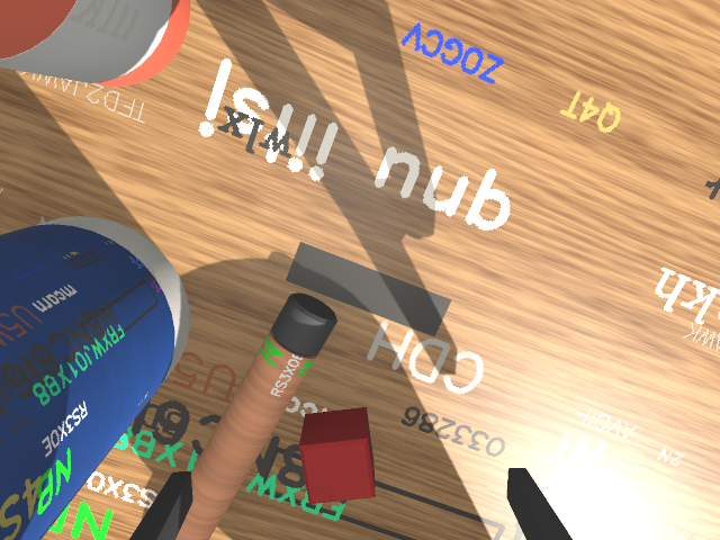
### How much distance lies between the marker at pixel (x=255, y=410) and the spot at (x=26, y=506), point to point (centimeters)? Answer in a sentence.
distance from the marker at pixel (x=255, y=410) to the spot at (x=26, y=506) is roughly 7.8 centimeters

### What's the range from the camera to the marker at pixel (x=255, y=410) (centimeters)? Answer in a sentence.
Looking through the camera, the marker at pixel (x=255, y=410) is about 16.1 centimeters away.

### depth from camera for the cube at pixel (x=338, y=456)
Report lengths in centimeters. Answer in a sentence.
Judging by eye, the cube at pixel (x=338, y=456) is 16.0 centimeters from the camera.

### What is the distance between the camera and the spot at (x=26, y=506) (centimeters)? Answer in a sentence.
The z-distance from the camera to the spot at (x=26, y=506) is 8.7 centimeters.

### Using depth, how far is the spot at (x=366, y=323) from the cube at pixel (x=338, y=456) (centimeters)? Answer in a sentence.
A straight line from the spot at (x=366, y=323) to the cube at pixel (x=338, y=456) would be 4.2 centimeters long.

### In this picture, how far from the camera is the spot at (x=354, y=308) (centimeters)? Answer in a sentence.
The camera sees the spot at (x=354, y=308) at a depth of 17.0 centimeters.

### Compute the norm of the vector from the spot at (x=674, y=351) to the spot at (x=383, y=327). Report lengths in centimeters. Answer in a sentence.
The distance separating the spot at (x=674, y=351) and the spot at (x=383, y=327) is roughly 9.7 centimeters.

